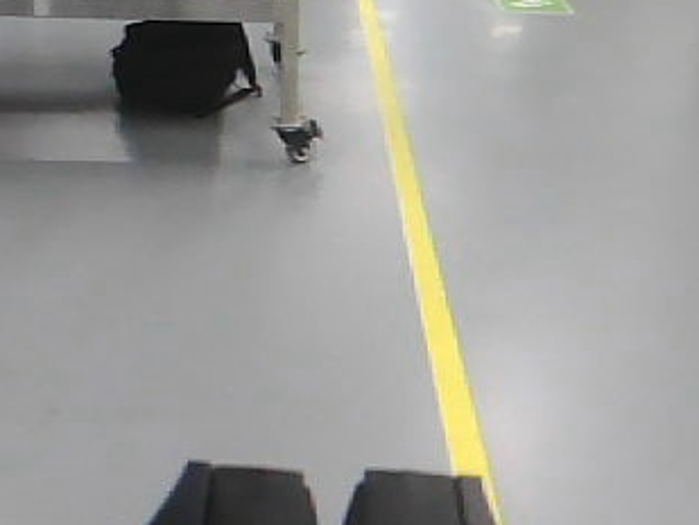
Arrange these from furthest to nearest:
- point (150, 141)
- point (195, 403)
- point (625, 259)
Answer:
point (150, 141) > point (625, 259) > point (195, 403)

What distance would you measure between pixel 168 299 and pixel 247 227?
1.075 feet

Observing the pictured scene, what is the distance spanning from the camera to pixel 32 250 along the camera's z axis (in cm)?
209.7

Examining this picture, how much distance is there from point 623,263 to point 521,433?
64.3 centimetres

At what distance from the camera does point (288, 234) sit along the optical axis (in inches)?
87.23

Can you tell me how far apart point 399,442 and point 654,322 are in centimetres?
61.2

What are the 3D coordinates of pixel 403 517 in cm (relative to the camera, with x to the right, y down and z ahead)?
(0.5, 2.4, 10.6)

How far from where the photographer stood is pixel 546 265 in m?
2.164

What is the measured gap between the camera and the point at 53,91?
289.2 cm

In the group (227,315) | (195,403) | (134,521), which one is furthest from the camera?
(227,315)

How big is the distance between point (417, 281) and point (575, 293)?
0.290m

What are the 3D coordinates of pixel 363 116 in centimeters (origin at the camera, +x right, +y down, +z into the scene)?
(3.5, -37.0, 285.6)

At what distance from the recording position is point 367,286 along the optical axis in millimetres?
2050

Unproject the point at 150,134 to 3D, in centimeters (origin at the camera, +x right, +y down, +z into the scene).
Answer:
(-47.5, -30.5, 265.9)

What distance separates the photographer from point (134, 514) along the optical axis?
4.779ft

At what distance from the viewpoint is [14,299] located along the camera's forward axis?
6.347 ft

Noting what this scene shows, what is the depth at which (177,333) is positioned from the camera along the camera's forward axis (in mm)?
1862

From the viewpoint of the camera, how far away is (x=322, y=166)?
8.340ft

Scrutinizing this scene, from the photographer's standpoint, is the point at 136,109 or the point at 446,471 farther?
the point at 136,109

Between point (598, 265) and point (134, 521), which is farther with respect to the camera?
point (598, 265)

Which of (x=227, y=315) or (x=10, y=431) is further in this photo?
(x=227, y=315)

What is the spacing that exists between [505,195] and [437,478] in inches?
93.39

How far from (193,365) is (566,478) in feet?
1.990
